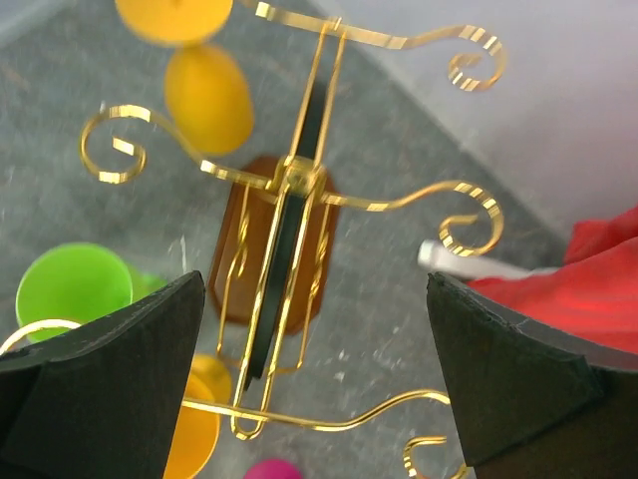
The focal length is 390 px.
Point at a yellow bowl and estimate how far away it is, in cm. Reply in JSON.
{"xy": [164, 22], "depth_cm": 24.9}
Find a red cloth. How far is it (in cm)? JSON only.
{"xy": [588, 299], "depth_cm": 25.1}
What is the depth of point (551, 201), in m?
0.514
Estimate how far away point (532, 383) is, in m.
0.078
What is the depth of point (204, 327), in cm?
46.0
